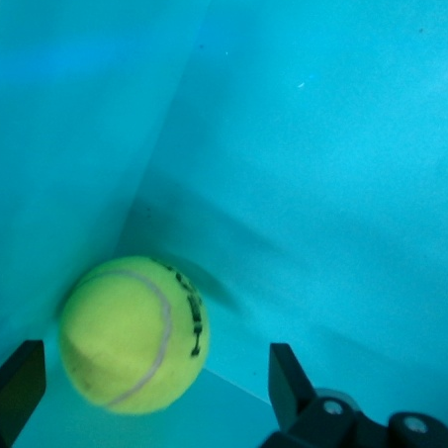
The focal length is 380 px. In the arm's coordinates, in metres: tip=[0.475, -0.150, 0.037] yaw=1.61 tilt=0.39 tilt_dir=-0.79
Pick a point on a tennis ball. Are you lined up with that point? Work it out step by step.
Tennis ball: at (134, 321)
Going straight down, the gripper lands at: (160, 351)
Error right in the image ≈ -0.006 m
Error up in the image ≈ 0.022 m
Image right, in the arm's axes = (cos(yaw), sin(yaw)) = (cos(1.61), sin(1.61)) = (-0.039, 0.999)
Image up, in the arm's axes = (-sin(yaw), cos(yaw)) = (-0.999, -0.039)
Move = error right × image right + error up × image up = -0.006 × (-0.039, 0.999) + 0.022 × (-0.999, -0.039) = (-0.022, -0.007) m
New position = tip + move = (0.475, -0.150) + (-0.022, -0.007) = (0.453, -0.157) m
Length of the move = √((-0.022)² + (-0.007)²) = 0.023 m
Lined up (within 0.02 m)? 0.023 ≥ 0.02, so no
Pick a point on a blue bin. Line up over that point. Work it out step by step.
Blue bin: at (283, 135)
Going straight down, the gripper lands at: (160, 351)
Error right in the image ≈ 0.042 m
Error up in the image ≈ 0.087 m
Image right, in the arm's axes = (cos(yaw), sin(yaw)) = (cos(1.61), sin(1.61)) = (-0.039, 0.999)
Image up, in the arm's axes = (-sin(yaw), cos(yaw)) = (-0.999, -0.039)
Move = error right × image right + error up × image up = 0.042 × (-0.039, 0.999) + 0.087 × (-0.999, -0.039) = (-0.089, 0.039) m
New position = tip + move = (0.475, -0.150) + (-0.089, 0.039) = (0.386, -0.111) m
Length of the move = √((-0.089)² + 0.039²) = 0.097 m
Lined up to begin with (within 0.02 m)? 0.097 ≥ 0.02, so no
